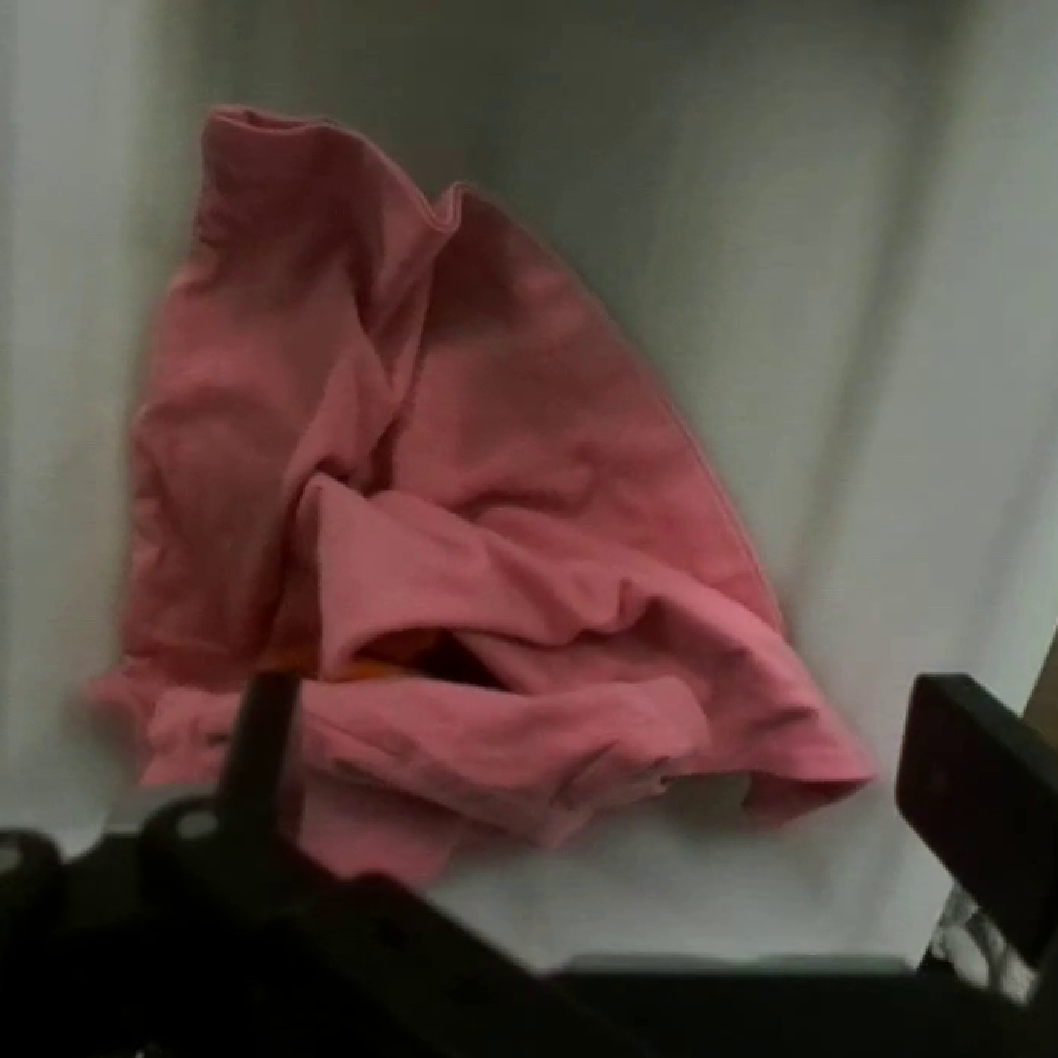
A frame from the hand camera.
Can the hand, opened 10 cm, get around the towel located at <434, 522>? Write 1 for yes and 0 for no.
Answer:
0
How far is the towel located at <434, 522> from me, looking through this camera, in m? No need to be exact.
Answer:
0.30 m or so.
